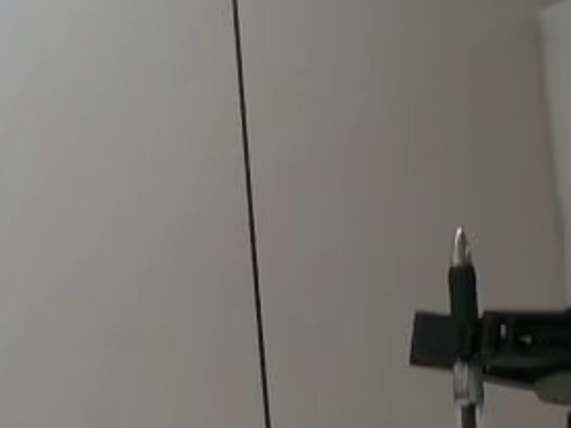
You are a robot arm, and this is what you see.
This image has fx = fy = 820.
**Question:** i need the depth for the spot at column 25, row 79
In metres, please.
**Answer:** ~0.469 metres

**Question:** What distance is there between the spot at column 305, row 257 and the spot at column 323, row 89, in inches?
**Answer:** ~5.3 inches

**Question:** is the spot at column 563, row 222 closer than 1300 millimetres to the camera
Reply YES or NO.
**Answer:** YES

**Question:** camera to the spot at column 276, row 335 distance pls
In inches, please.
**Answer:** ~21.8 inches

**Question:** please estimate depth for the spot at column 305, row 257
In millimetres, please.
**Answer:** ~587 millimetres

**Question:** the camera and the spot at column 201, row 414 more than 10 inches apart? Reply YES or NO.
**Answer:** YES

